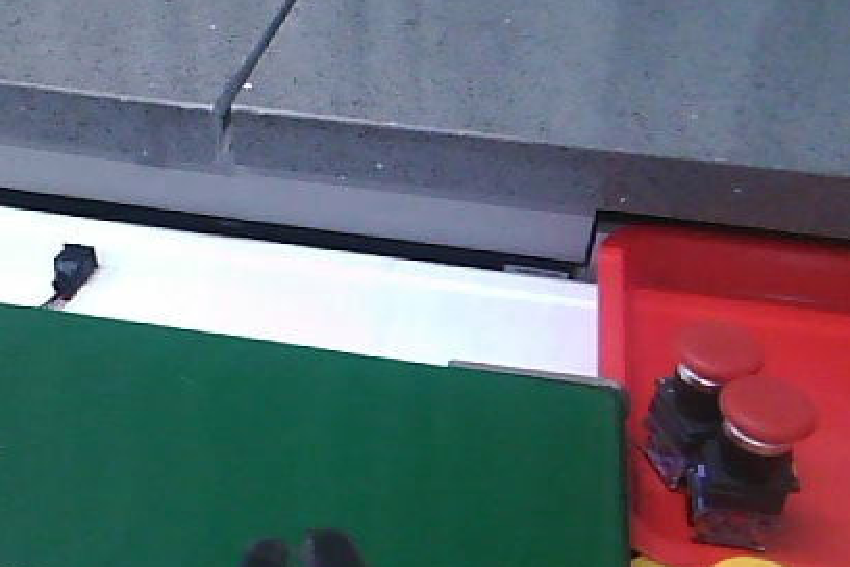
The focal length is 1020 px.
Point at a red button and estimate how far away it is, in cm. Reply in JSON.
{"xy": [717, 351], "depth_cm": 45.6}
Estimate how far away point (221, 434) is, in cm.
42.8
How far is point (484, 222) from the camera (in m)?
0.622
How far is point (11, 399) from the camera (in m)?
0.445
